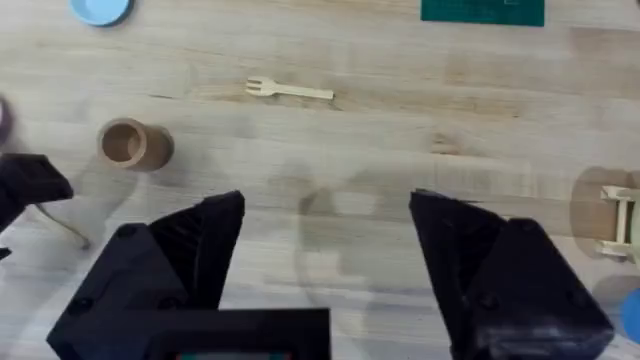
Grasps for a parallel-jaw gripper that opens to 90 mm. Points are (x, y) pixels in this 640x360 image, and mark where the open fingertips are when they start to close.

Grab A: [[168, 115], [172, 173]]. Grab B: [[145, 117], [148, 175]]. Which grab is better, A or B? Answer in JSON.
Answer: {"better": "B", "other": "slips"}

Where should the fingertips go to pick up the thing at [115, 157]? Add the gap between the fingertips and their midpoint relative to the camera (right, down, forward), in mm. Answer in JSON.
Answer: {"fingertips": [[127, 177], [146, 115]], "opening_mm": 79, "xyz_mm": [-226, -34, 441]}

